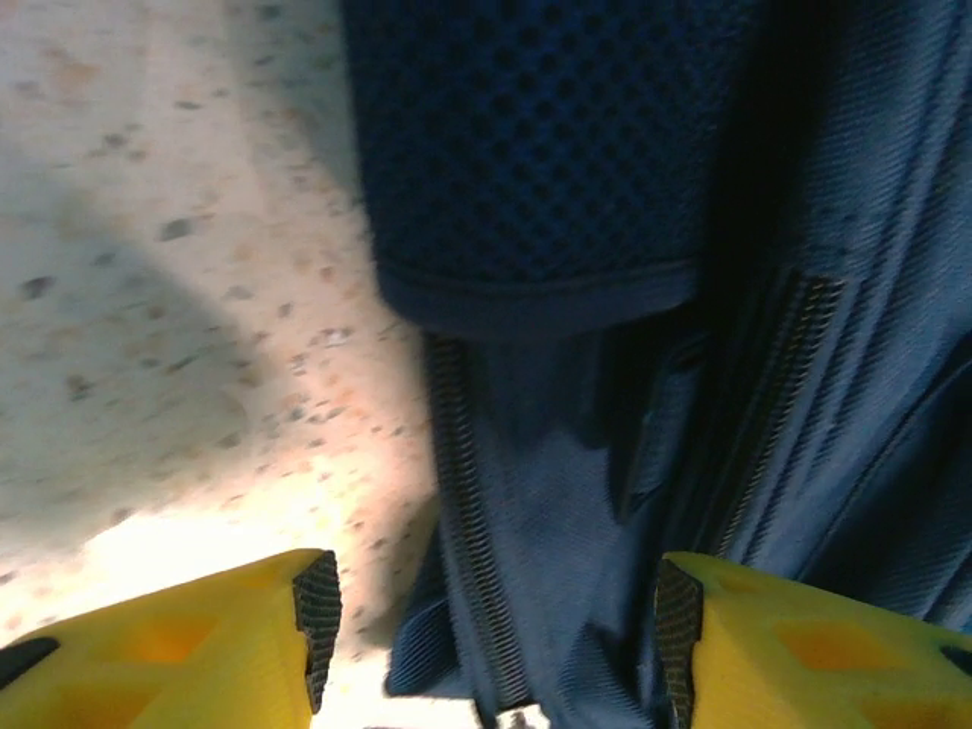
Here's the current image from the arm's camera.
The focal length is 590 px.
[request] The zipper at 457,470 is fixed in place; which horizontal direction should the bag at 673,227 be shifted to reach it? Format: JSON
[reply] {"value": "left"}
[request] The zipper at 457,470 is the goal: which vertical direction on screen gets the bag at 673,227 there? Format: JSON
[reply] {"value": "down"}
